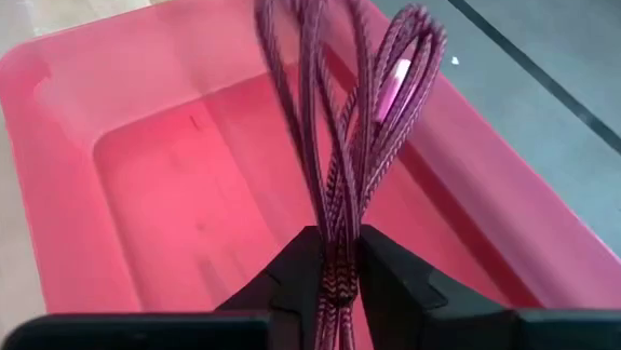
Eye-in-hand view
Where along the depth axis is the spot at pixel [181, 125], counting from the camera? 23.1 cm.
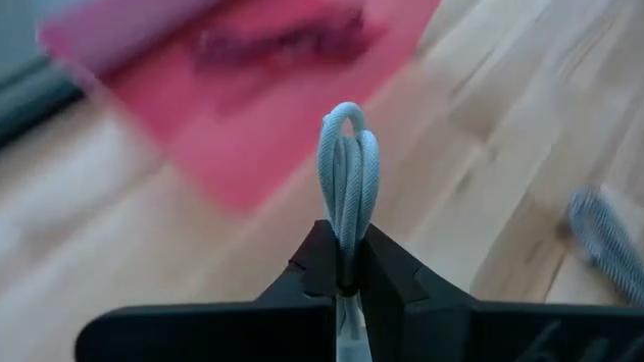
Where along the depth axis is the spot at pixel [496, 64], counting from the camera? 30.4 cm.
